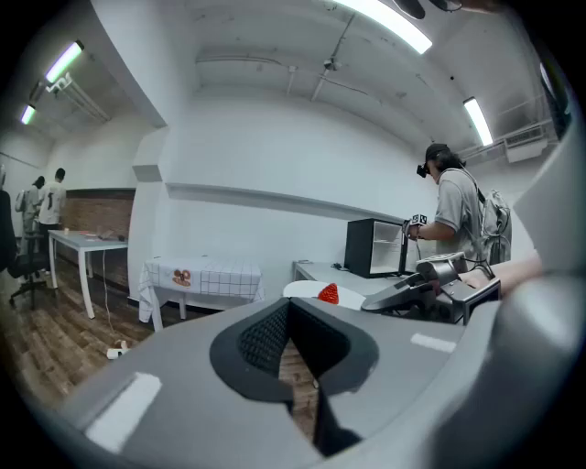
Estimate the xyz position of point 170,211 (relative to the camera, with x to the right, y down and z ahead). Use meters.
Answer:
(-1.387, -0.252, 1.272)

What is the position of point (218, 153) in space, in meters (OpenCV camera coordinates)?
(-0.811, -0.879, 1.291)

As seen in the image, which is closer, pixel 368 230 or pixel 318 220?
pixel 368 230

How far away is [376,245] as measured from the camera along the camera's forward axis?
110.1 cm

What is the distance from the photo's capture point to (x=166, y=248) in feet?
4.078

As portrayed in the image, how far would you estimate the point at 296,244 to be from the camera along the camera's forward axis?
160.8cm

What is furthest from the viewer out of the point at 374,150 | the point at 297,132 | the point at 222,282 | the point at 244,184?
the point at 374,150

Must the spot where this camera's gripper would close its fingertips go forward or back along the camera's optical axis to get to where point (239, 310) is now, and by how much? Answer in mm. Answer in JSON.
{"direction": "back", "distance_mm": 26}

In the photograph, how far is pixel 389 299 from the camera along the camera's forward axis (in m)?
0.178

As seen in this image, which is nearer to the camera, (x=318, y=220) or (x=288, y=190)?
(x=288, y=190)

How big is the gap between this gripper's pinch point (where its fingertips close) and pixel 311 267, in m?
1.312

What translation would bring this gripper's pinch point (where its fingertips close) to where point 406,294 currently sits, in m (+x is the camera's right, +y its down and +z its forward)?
(0.167, 0.041, 0.056)

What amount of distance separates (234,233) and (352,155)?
1.852 m

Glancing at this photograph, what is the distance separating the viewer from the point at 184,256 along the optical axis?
4.261ft

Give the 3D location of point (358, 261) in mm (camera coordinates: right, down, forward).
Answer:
(595, 255, 1156)

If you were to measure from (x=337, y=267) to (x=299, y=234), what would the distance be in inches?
22.51

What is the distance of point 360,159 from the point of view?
173.4cm

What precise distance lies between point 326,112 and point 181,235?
8.406 ft

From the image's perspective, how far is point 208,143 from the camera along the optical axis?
4.146 ft

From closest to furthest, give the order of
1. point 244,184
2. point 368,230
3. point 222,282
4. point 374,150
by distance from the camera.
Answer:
point 222,282 → point 368,230 → point 244,184 → point 374,150

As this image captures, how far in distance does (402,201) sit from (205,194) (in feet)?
9.434

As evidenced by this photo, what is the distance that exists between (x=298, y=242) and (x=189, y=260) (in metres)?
1.119

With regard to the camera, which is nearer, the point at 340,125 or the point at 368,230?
the point at 368,230

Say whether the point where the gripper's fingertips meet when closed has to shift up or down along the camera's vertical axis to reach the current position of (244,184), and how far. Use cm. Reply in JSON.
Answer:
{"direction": "up", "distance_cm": 55.9}

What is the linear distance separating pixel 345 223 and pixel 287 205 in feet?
2.658

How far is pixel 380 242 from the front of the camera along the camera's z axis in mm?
1088

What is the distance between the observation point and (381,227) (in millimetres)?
1088
